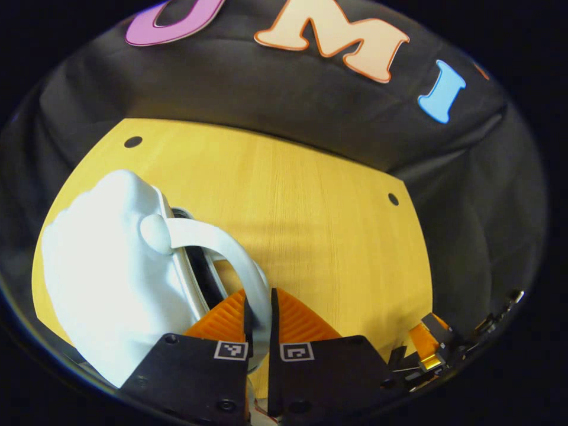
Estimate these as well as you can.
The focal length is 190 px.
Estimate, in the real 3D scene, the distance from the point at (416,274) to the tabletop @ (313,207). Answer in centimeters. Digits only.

41.7

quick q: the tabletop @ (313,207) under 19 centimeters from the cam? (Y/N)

N.

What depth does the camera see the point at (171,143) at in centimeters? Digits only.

40.9

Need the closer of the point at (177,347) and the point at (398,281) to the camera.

point at (177,347)

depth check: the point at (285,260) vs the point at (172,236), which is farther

point at (285,260)

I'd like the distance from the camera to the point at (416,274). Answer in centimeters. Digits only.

45.6

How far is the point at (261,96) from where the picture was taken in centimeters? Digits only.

38.7

